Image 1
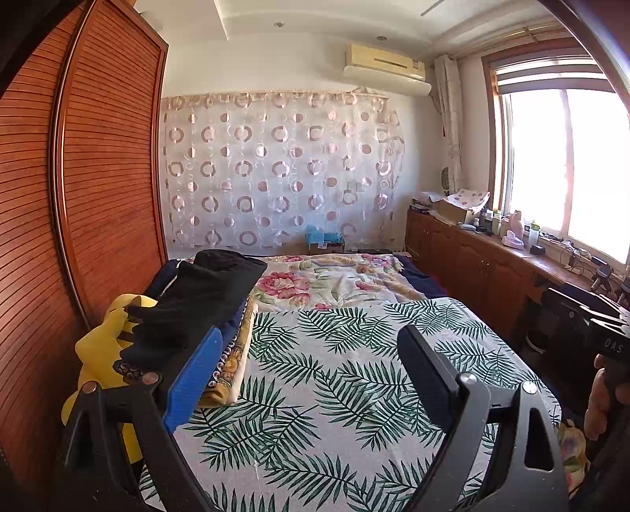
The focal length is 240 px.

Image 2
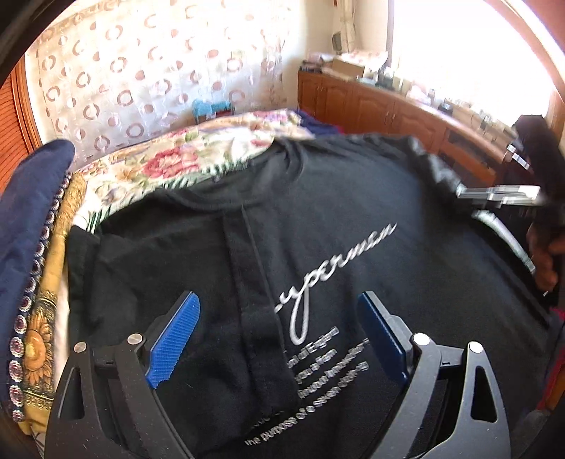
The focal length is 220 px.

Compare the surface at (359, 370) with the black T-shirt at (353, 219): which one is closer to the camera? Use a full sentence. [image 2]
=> Out of the surface at (359, 370) and the black T-shirt at (353, 219), closest to the camera is the surface at (359, 370).
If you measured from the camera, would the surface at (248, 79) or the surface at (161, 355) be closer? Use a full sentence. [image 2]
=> Between the surface at (248, 79) and the surface at (161, 355), the lens is nearest to the surface at (161, 355).
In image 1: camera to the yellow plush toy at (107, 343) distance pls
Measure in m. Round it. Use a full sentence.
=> Measured from the camera, the yellow plush toy at (107, 343) is 0.4 metres away.
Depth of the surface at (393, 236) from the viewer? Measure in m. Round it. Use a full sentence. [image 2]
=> From the lens, the surface at (393, 236) is about 0.2 metres away.
